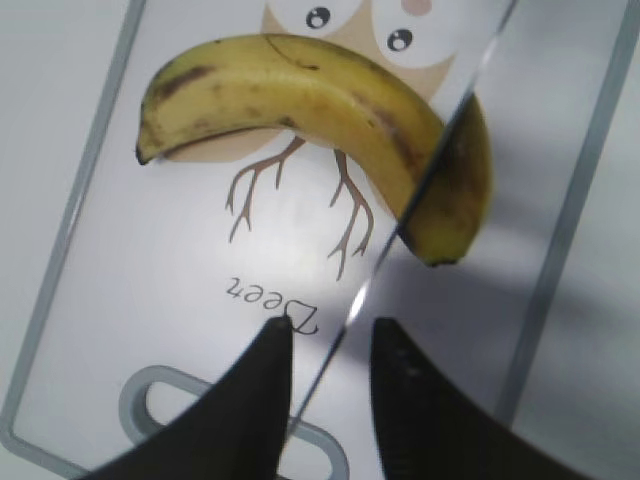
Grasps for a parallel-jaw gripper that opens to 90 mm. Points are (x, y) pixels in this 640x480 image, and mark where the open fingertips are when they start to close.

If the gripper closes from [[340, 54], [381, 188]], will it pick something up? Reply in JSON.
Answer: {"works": false, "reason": "too_narrow"}

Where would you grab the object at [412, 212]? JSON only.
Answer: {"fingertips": [[309, 170], [354, 35]]}

